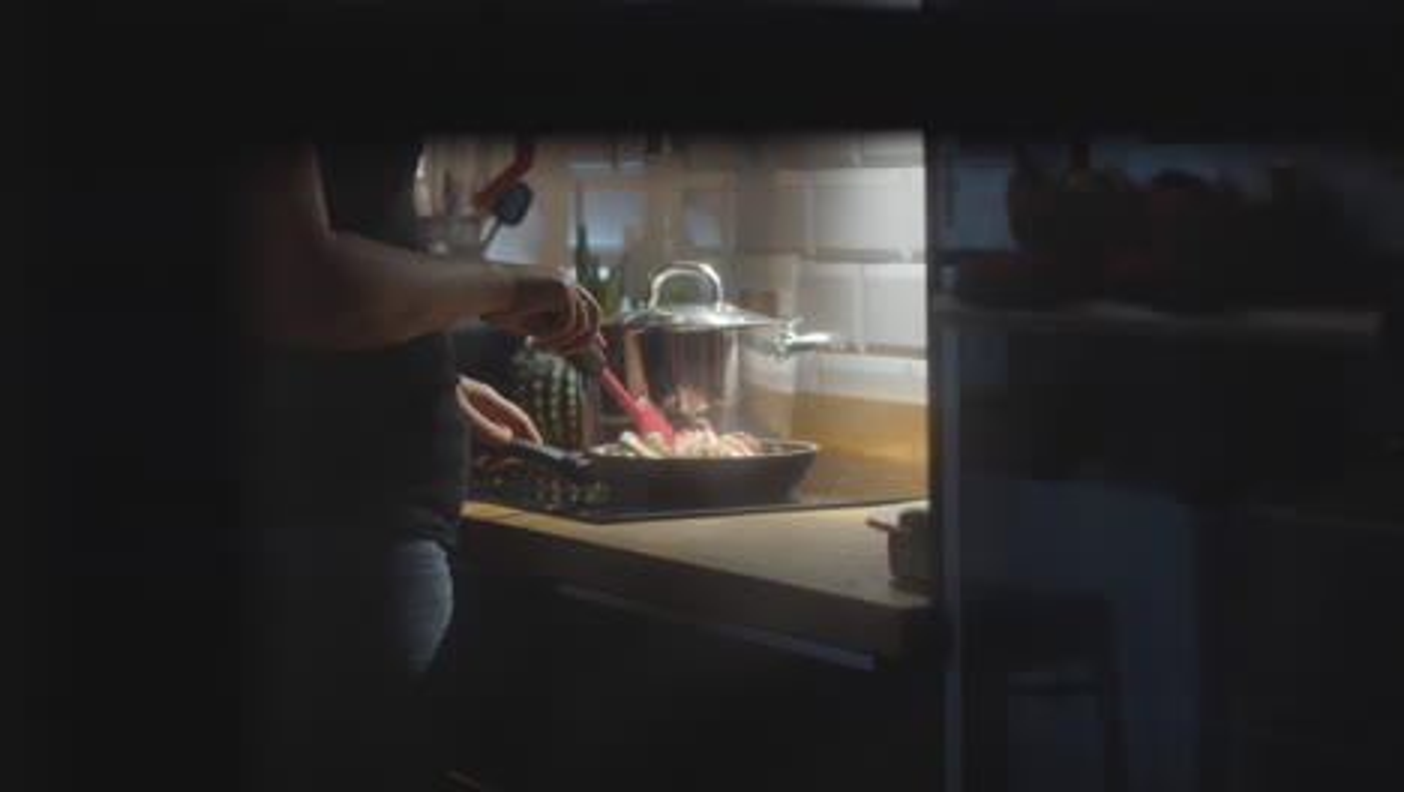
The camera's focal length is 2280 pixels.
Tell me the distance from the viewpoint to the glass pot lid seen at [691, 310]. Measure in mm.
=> The z-distance from the camera to the glass pot lid seen at [691, 310] is 2886 millimetres.
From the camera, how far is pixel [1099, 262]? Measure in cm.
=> Pixel [1099, 262] appears at a camera distance of 203.6 centimetres.
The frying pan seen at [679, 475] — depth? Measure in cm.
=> From where the picture was taken, the frying pan seen at [679, 475] is about 270.1 centimetres away.
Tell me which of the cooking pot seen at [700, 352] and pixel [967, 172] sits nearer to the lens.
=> Looking at the cooking pot seen at [700, 352] and pixel [967, 172], the camera sits closer to pixel [967, 172].
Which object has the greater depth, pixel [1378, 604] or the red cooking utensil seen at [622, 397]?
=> When pixel [1378, 604] and the red cooking utensil seen at [622, 397] are compared by camera distance, the farther is the red cooking utensil seen at [622, 397].
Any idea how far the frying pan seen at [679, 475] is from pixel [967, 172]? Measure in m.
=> Going straight from the frying pan seen at [679, 475] to pixel [967, 172] covers 0.683 metres.
